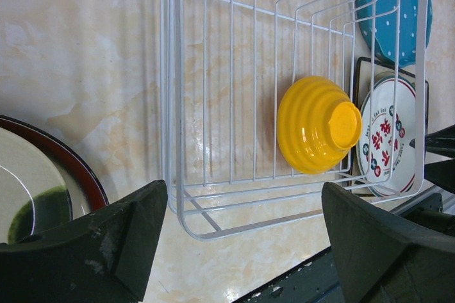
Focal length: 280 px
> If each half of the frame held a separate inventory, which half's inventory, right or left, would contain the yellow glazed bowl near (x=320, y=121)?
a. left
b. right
b.
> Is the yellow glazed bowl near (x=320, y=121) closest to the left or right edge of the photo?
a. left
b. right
b.
